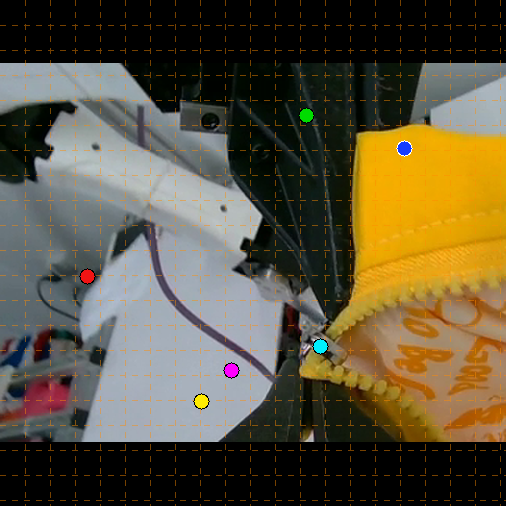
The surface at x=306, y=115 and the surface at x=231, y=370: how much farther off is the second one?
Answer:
53.9 cm
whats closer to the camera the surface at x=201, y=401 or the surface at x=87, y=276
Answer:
The surface at x=201, y=401
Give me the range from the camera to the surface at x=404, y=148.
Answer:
12.2 cm
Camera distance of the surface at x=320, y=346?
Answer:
12.0 cm
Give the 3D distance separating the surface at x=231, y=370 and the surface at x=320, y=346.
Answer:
57.0 cm
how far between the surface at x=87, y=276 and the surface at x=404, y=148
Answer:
133.6 cm
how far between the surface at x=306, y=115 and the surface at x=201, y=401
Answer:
60.0 cm
